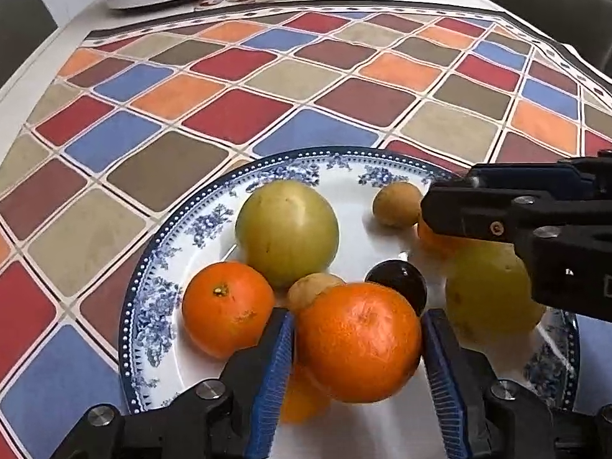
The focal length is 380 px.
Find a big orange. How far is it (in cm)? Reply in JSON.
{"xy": [359, 341], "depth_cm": 10.3}
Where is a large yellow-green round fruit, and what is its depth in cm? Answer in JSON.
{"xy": [288, 232], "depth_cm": 15.9}
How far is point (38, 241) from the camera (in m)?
0.182
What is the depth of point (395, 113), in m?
0.300
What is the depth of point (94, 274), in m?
0.174
